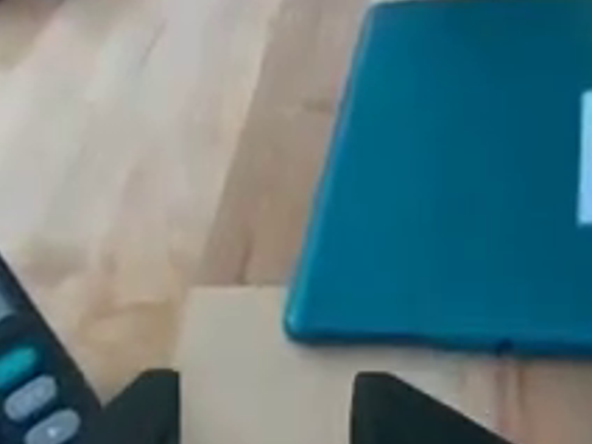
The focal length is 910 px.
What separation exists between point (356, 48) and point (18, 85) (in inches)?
6.95

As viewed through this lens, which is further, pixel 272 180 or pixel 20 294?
pixel 272 180

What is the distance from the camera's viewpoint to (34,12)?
51.1cm

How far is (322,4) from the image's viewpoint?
0.450 metres

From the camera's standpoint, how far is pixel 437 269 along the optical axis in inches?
11.71

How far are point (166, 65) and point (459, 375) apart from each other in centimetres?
23.1

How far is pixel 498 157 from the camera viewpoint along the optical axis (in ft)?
1.078

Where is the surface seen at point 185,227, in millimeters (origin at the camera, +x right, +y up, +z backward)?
(-44, -2, -350)

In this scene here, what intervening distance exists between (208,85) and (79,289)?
127 millimetres

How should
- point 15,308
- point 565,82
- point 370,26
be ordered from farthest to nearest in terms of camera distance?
point 370,26
point 565,82
point 15,308

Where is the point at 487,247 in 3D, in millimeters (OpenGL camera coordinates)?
(60, -8, -300)

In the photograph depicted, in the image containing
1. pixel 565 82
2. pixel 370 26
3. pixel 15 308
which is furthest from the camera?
pixel 370 26

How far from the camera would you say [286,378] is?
0.945ft

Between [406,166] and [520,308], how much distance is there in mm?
77

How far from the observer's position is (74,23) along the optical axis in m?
0.490

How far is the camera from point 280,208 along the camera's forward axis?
1.141 feet

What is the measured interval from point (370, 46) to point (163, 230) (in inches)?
4.79

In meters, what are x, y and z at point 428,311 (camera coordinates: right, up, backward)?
(0.040, -0.028, -0.286)

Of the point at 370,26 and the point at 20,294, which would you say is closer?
the point at 20,294

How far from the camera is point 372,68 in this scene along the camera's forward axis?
0.383m

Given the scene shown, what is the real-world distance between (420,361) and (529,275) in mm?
43

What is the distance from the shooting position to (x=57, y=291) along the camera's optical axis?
33.8cm
